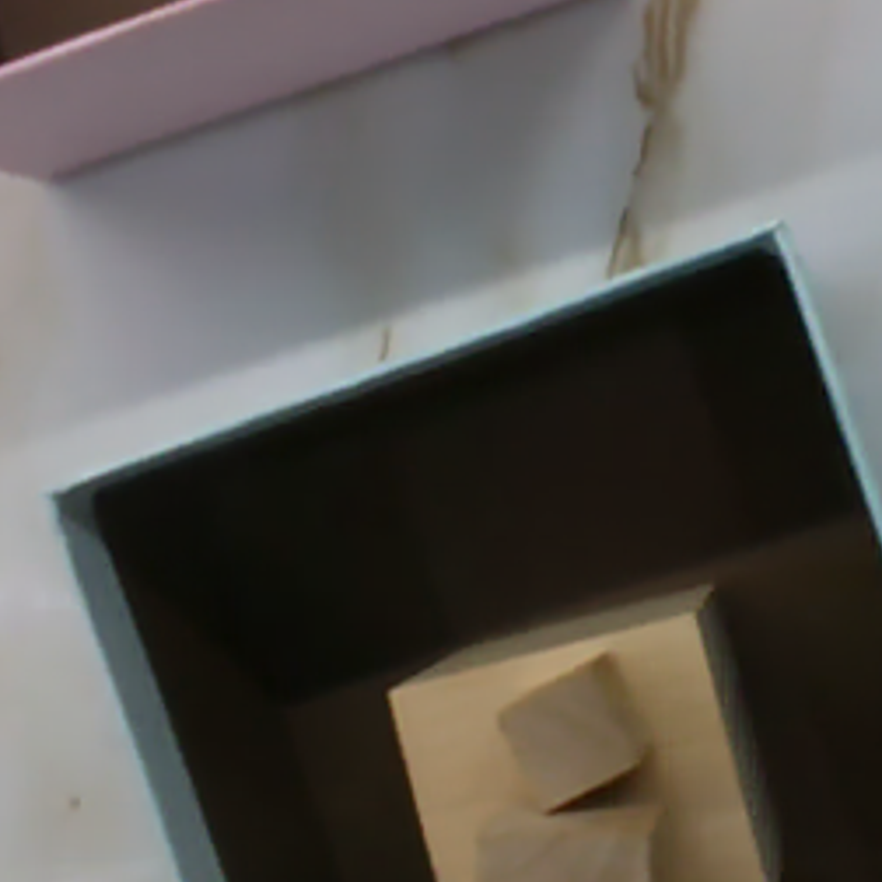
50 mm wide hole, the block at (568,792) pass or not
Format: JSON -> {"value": true}
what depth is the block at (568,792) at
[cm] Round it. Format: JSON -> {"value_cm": 28}
